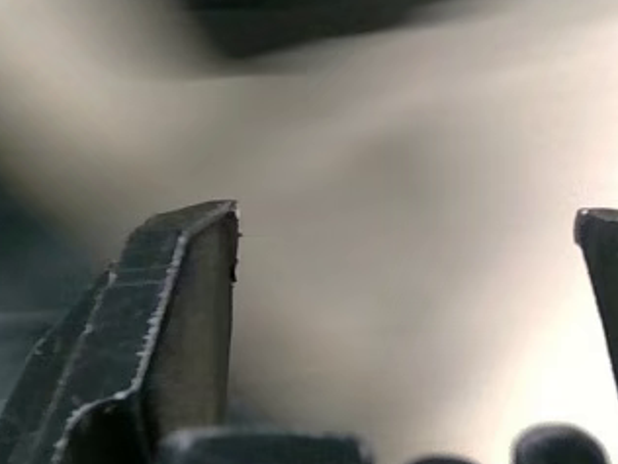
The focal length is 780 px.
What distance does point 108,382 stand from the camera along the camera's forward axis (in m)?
0.064

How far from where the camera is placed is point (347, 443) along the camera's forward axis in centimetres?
6.1

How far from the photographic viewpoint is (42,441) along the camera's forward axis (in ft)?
0.200

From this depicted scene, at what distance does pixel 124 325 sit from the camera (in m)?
0.070

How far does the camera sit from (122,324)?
0.230 feet
